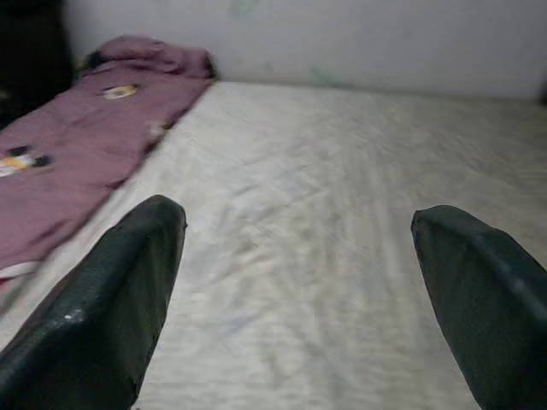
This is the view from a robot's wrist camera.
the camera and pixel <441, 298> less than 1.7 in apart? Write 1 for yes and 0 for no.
0
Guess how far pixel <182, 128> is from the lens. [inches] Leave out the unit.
40.4
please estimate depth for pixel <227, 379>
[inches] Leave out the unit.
17.3
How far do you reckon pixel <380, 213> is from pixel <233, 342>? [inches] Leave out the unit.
15.9
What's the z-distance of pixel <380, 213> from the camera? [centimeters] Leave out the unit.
72.3
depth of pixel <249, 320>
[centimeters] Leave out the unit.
51.0
